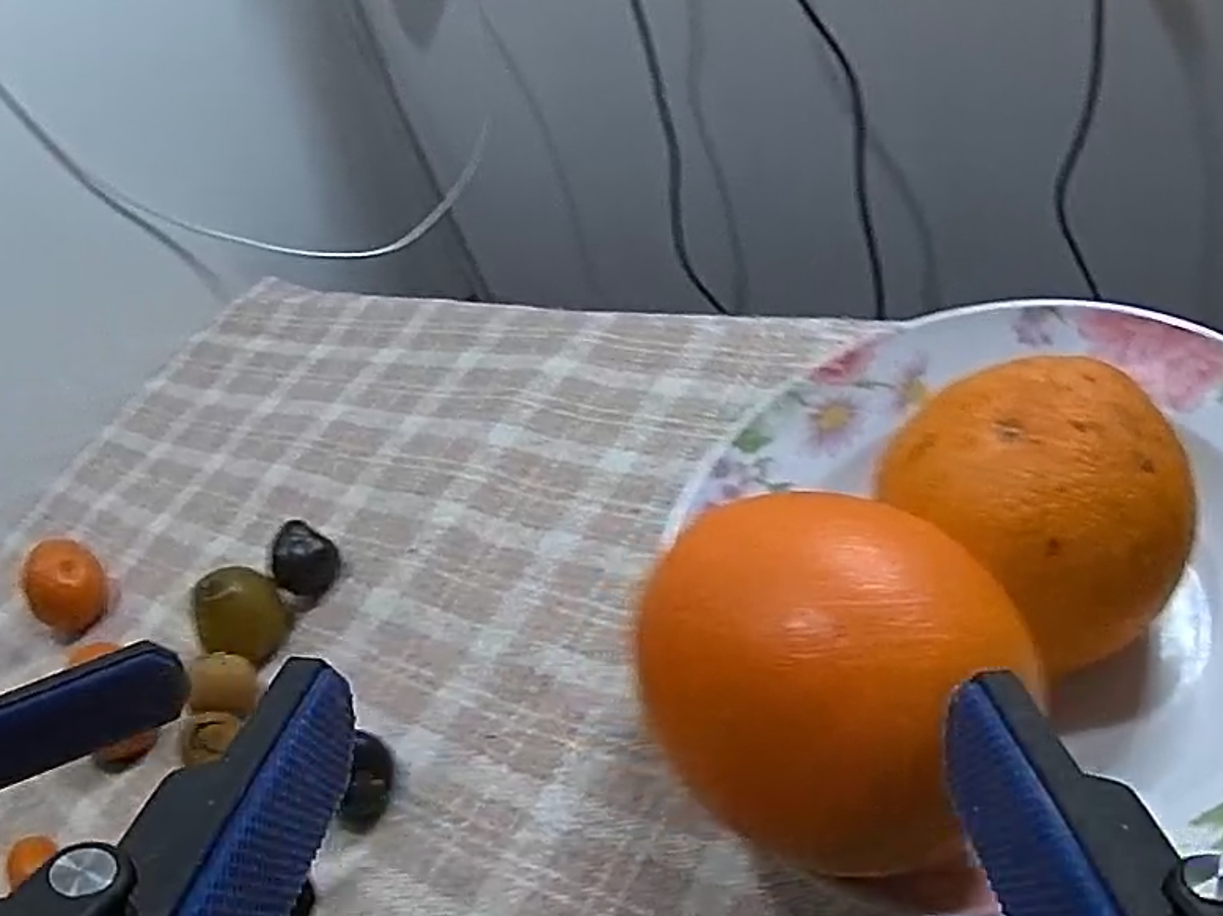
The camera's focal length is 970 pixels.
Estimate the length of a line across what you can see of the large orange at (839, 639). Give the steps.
Real size ≈ 6.0 cm
Edges: (751, 841), (896, 511)
Size in the image = √((896 − 751)² + (841 − 511)²) = 360 px
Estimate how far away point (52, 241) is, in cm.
43.1
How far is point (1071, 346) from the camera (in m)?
0.251
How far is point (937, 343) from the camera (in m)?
0.266
